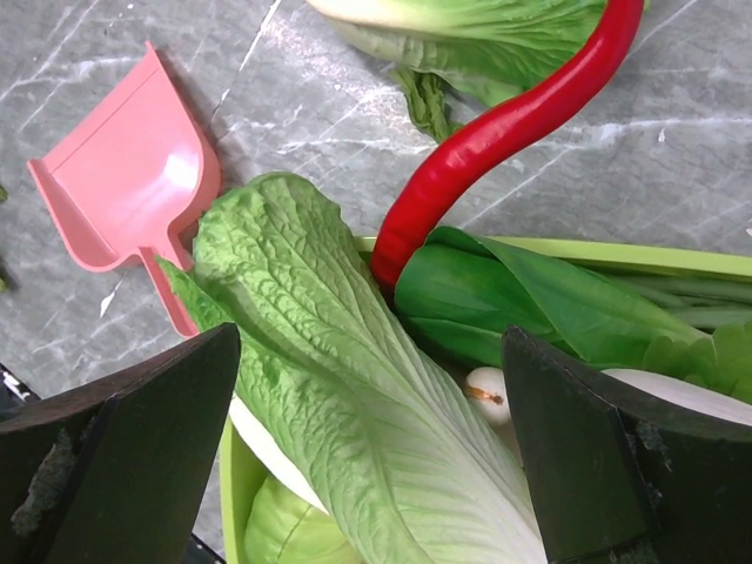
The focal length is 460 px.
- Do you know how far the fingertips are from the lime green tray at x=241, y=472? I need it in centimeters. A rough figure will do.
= 18
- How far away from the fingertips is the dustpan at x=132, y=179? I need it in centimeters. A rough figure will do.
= 30
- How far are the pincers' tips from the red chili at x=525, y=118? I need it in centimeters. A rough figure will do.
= 9
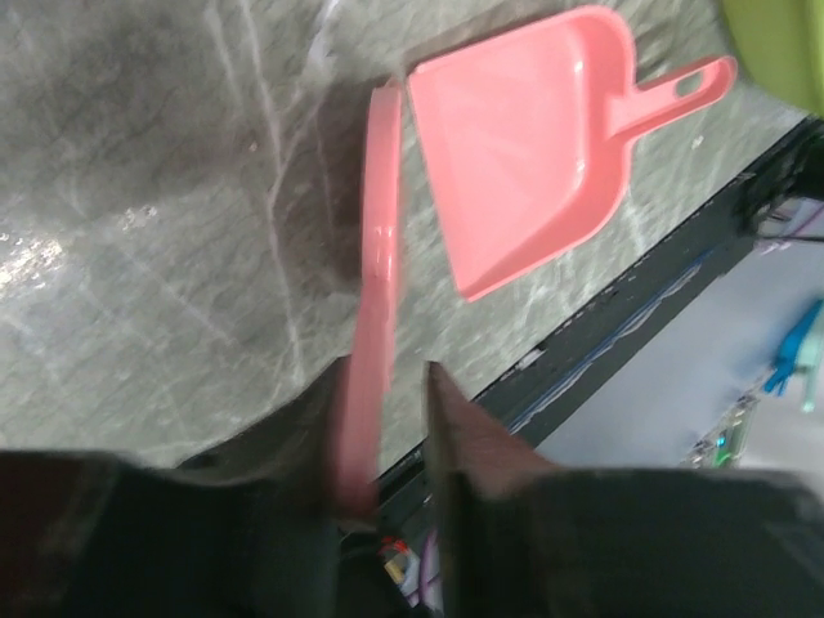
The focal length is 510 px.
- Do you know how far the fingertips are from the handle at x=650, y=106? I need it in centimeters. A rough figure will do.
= 26
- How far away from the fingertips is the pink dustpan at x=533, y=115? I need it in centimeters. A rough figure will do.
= 21
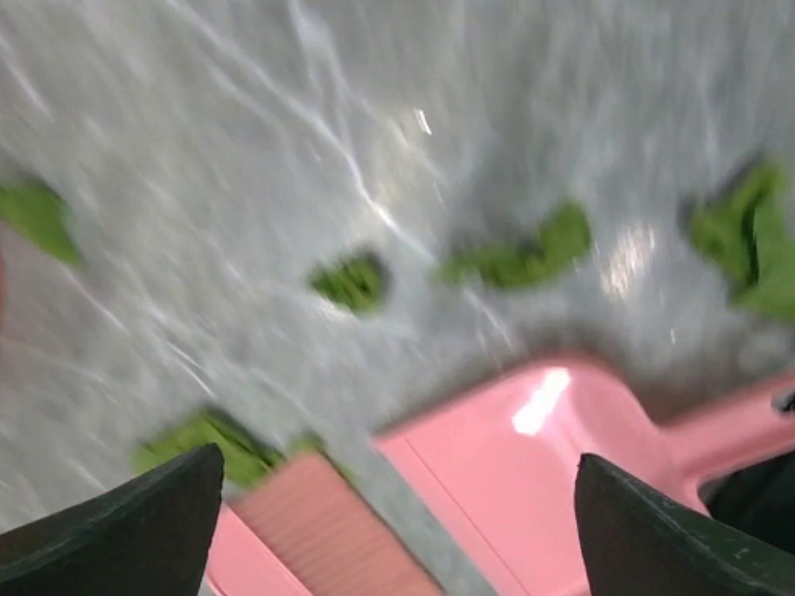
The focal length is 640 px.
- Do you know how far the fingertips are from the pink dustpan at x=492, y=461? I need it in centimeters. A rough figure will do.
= 18
